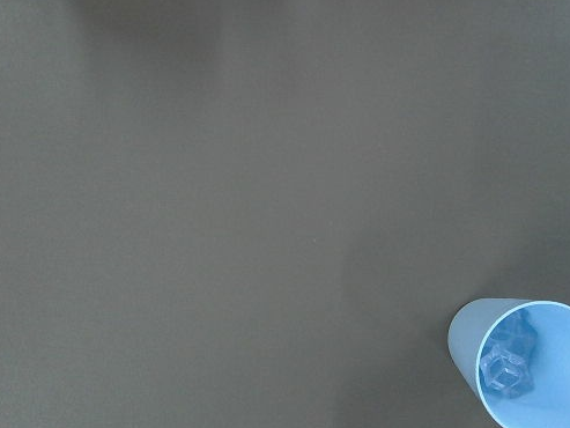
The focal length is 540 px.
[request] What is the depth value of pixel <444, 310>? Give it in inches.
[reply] 14.8 inches
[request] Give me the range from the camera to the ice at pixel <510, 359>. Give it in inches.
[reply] 14.3 inches
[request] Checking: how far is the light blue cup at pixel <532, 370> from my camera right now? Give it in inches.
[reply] 14.1 inches
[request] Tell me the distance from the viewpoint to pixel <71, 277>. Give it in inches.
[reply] 14.6 inches
